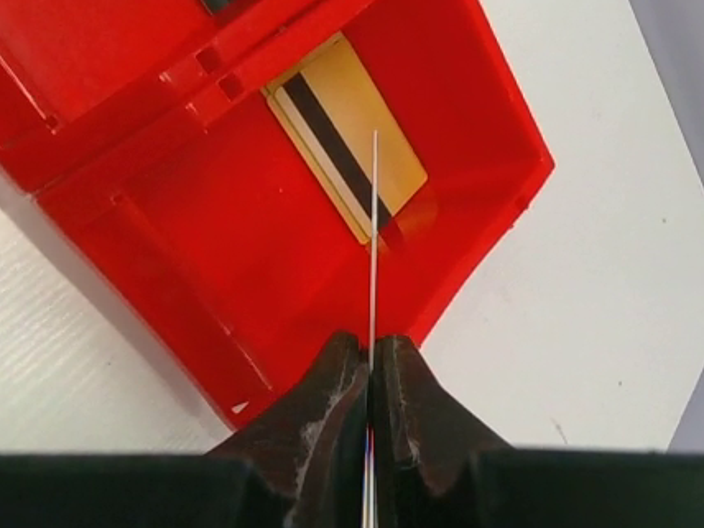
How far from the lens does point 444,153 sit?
0.327 metres

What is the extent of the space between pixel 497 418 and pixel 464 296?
80 millimetres

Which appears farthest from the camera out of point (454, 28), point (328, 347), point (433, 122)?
point (433, 122)

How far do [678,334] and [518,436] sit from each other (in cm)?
21.8

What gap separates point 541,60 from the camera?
0.422m

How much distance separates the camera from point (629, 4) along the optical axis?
1.610ft

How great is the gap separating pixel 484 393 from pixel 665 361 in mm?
221

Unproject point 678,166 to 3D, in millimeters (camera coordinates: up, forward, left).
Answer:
(82, 533, -277)

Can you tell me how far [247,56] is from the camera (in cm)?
20.3

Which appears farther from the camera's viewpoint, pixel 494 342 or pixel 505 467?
pixel 494 342

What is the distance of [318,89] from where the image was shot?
0.305 meters

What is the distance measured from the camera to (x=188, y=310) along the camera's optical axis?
0.230 m

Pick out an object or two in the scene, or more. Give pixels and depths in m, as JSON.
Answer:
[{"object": "card", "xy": [390, 148], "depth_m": 0.332}]

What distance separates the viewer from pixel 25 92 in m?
0.195

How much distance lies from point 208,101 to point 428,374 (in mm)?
122

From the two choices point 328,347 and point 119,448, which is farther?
point 119,448

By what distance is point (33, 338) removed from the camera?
23.7 centimetres

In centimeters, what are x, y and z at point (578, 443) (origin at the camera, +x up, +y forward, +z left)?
(-12.4, 44.0, -15.7)
